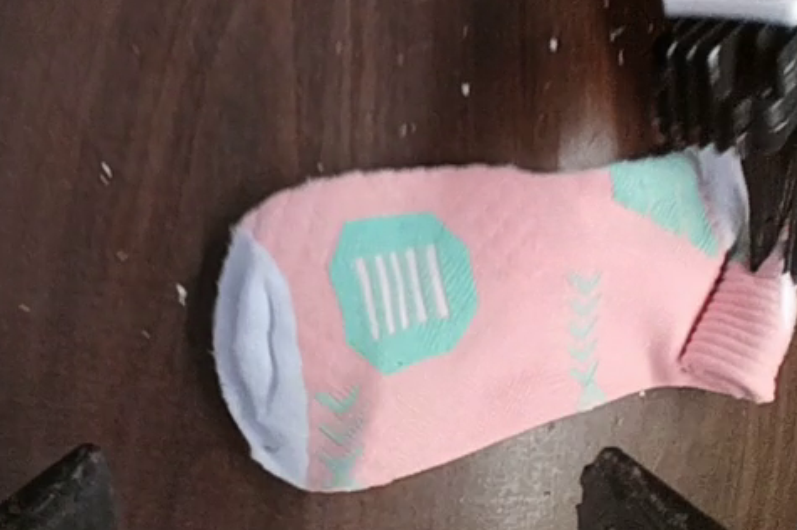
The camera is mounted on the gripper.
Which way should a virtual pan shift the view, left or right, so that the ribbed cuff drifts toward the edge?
Left
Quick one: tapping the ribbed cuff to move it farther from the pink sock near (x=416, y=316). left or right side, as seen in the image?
Left
